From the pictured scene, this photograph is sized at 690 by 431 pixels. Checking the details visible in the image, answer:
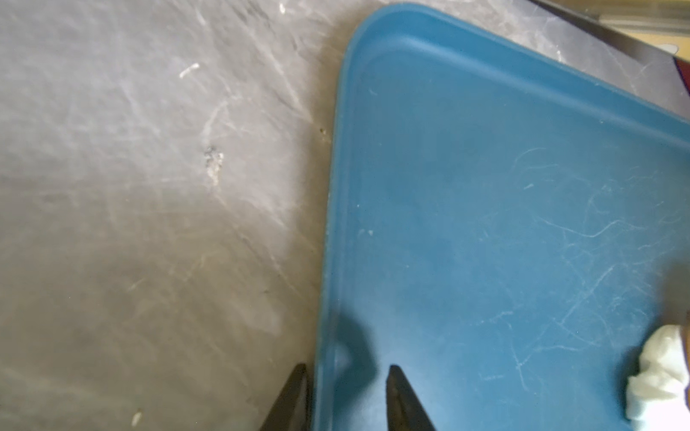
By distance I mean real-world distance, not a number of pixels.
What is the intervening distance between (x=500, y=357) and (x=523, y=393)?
2.0 cm

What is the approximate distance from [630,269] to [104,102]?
0.24 meters

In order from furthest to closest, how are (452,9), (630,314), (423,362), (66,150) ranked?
(630,314)
(452,9)
(423,362)
(66,150)

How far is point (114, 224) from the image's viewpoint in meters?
0.08

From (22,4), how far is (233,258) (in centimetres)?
8.6

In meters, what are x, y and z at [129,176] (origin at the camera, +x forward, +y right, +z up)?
(0.084, -0.064, 0.011)

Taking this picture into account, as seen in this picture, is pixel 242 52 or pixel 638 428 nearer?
pixel 242 52

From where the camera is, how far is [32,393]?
73 millimetres

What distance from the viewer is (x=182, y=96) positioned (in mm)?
90

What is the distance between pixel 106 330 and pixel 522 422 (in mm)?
159

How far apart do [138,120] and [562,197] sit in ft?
0.59

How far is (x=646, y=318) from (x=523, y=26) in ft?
0.54

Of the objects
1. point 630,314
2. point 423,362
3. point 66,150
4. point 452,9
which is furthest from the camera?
point 630,314

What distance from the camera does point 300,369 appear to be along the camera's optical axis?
89 millimetres

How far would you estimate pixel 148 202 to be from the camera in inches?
3.35

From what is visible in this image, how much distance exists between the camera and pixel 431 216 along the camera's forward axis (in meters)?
0.12

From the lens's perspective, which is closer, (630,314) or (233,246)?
(233,246)

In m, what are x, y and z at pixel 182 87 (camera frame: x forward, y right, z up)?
(0.090, -0.051, 0.038)

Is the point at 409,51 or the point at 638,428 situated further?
the point at 638,428

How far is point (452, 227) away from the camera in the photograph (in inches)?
4.68

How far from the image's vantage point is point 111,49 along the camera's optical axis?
8.4 centimetres

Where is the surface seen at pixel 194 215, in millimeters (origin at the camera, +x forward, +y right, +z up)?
(89, -47, 0)

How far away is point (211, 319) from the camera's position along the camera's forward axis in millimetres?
89
